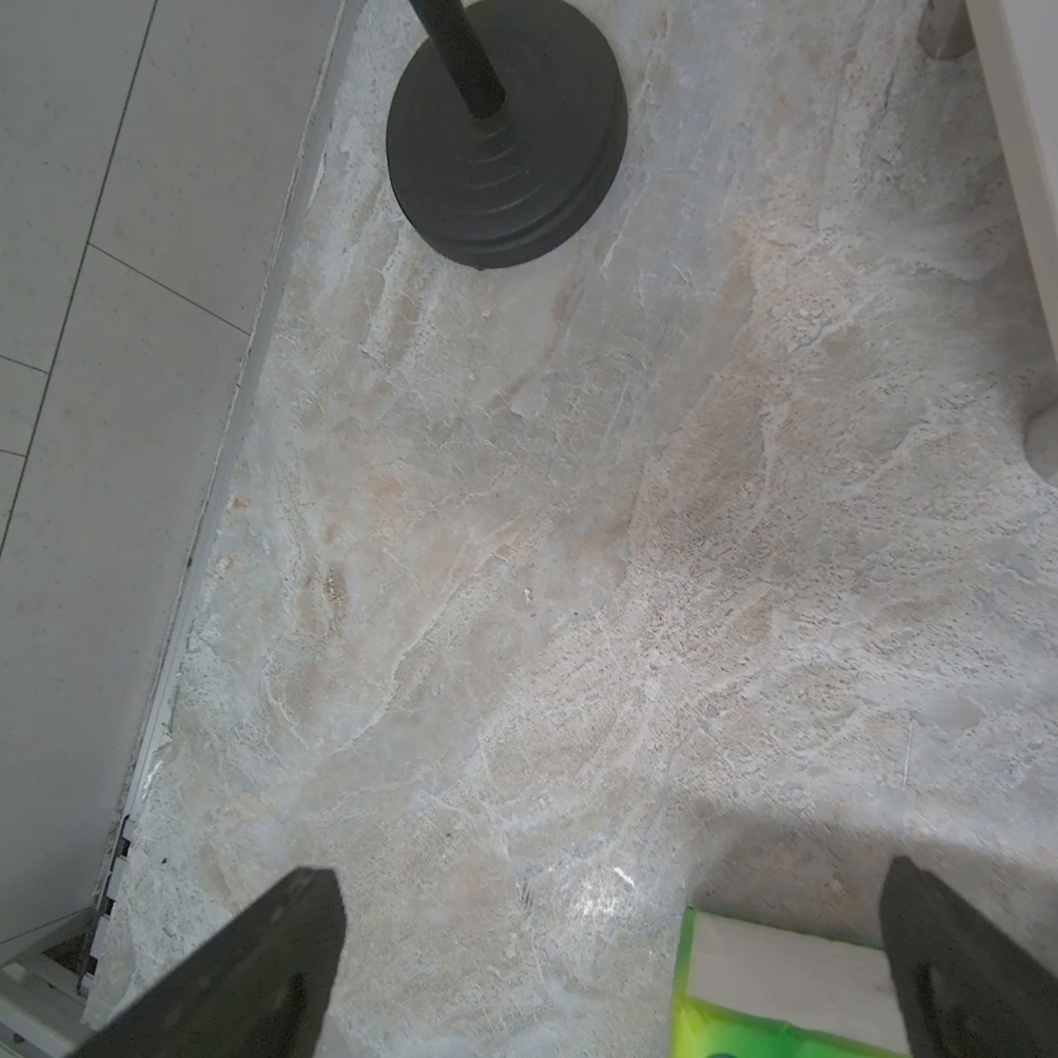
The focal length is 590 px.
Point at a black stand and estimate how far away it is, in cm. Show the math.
Location: (505, 134)
Endpoints: (386, 134), (625, 134)
Span in pixels = 625 - 386 = 239 px
Actual span: about 11.0 cm
Distance from the camera = focal length * actual span / span in pixels = 590 * 11.0 / 239 = 27.2 cm
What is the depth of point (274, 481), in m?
0.28
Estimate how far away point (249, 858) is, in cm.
26.9
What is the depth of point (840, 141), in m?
0.24
